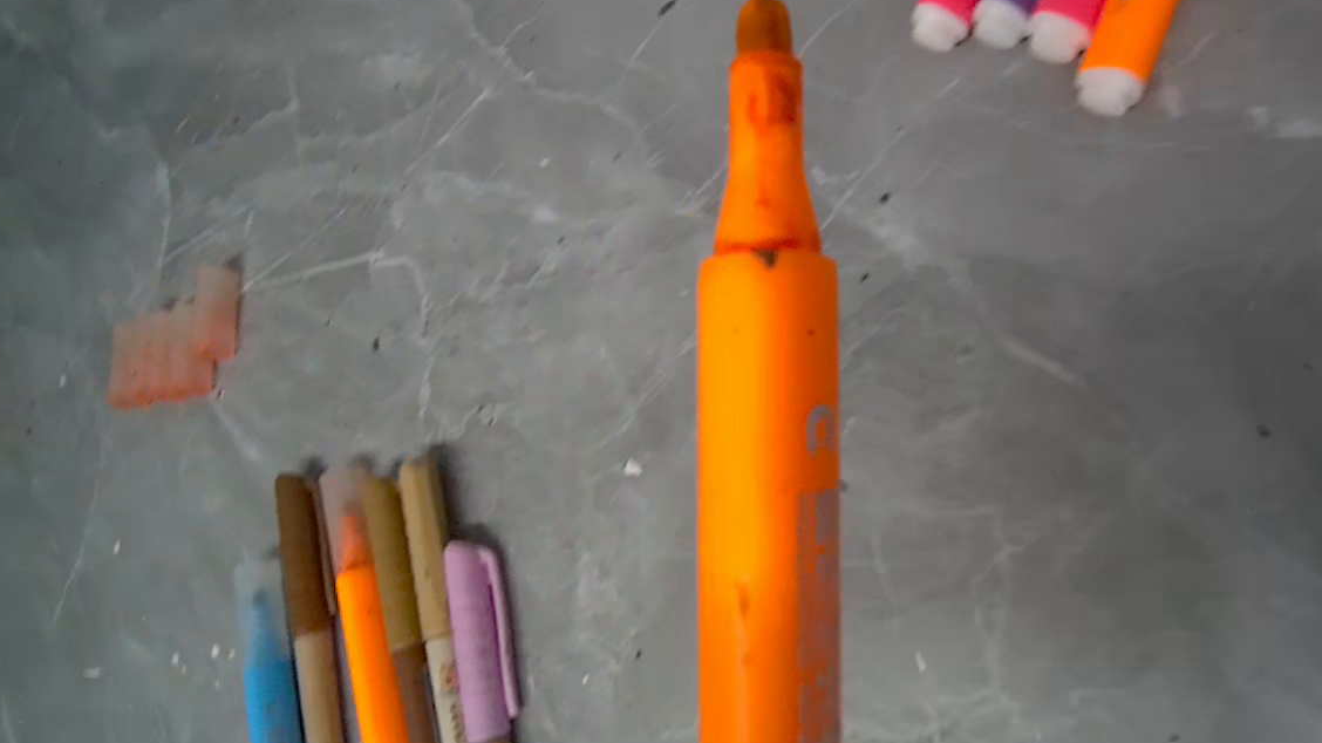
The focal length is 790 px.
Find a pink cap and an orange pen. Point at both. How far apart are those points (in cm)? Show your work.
Pink cap: at (474, 567), depth ≈ 25.2 cm
Orange pen: at (763, 280), depth ≈ 7.3 cm
Offset across the image ≈ 11.0 cm
Depth offset = 25.2 - 7.3 = 17.9 cm
Straight-line distance = √(offset across the image² + depth offset²) = √(11.0² + 17.9²) = 21.0 cm
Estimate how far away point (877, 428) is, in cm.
21.0
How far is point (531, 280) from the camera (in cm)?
27.1
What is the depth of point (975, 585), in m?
0.19
